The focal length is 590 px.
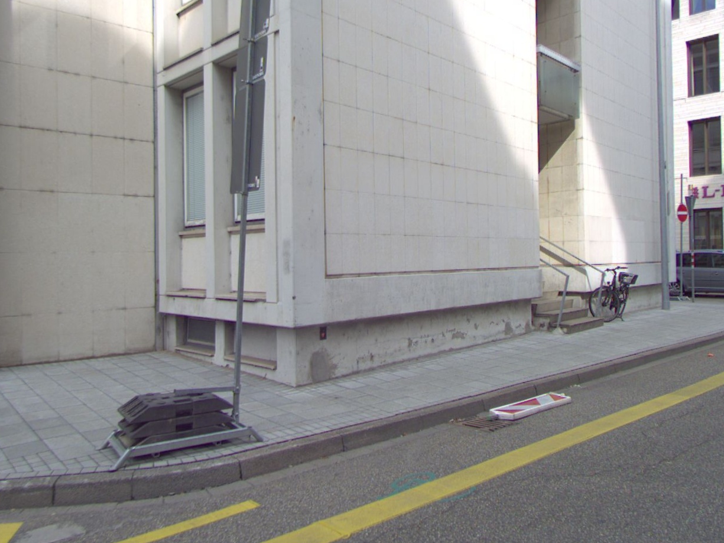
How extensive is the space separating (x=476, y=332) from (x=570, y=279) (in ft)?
13.4

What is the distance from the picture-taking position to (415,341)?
8.28m

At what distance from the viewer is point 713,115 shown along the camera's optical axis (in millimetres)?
28396

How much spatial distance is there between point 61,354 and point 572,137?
10.3 metres

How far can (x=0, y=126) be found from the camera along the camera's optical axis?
7.17 m

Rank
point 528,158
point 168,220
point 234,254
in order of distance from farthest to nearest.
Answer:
point 528,158 → point 168,220 → point 234,254

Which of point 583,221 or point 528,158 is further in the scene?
point 583,221

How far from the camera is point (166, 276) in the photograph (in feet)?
27.7

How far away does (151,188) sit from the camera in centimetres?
852

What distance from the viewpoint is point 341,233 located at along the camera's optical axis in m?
7.04

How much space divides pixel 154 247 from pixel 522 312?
627 centimetres

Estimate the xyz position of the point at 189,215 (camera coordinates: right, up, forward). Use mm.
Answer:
(-2574, 796, 8553)

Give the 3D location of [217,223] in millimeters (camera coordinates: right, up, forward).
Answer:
(-1905, 611, 7553)

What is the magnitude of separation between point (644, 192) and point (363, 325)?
33.3ft

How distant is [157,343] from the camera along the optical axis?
8622 mm

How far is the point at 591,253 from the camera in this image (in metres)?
12.4

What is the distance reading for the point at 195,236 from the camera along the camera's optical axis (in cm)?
831

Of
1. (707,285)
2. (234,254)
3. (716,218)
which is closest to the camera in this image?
(234,254)

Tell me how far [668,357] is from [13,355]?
30.5 feet

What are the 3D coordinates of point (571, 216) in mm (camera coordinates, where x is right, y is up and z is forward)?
(4312, 1107, 12467)

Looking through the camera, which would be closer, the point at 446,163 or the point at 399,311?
the point at 399,311

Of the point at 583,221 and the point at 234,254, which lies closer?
the point at 234,254

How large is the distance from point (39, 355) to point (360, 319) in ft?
14.1
